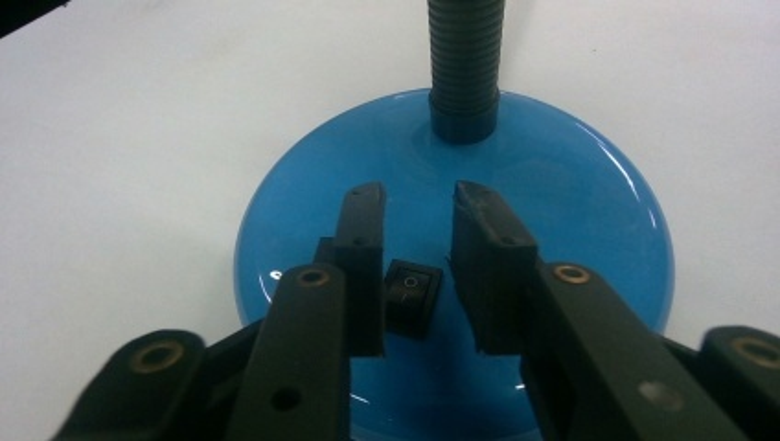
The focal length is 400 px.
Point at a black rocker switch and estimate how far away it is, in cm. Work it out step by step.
Location: (412, 280)
Edges: (402, 333), (415, 264)
Size in pixels = √((415 - 402)² + (333 - 264)²) = 70 px
True size ≈ 1.9 cm
Depth = focal length × true size / size in pixels = 400 × 1.9 / 70 = 10.9 cm
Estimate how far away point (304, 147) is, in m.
0.150
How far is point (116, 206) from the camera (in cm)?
17.7
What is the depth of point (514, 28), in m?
0.230
